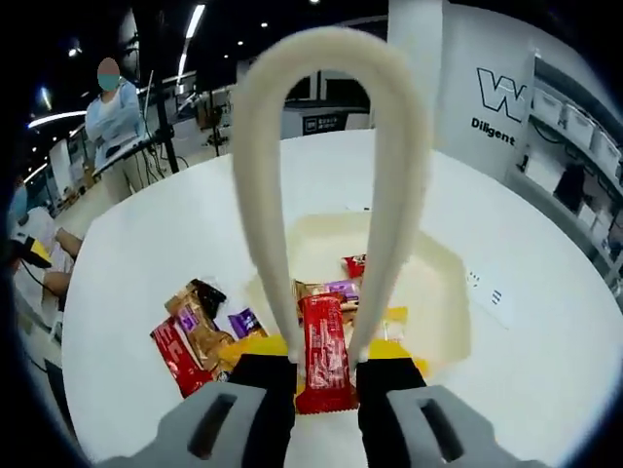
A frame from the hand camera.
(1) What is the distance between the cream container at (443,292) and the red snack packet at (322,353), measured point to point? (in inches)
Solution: around 5.9in
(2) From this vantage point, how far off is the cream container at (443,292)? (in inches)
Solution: around 7.3in
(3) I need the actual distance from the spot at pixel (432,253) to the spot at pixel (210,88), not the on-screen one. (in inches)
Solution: around 108.4in
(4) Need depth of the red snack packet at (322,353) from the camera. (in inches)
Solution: around 4.1in
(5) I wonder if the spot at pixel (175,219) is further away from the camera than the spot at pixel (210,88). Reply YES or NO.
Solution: NO
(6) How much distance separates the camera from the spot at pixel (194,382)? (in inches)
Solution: around 4.4in
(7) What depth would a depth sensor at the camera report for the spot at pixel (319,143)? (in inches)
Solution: around 23.6in
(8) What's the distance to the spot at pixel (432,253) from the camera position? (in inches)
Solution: around 8.4in
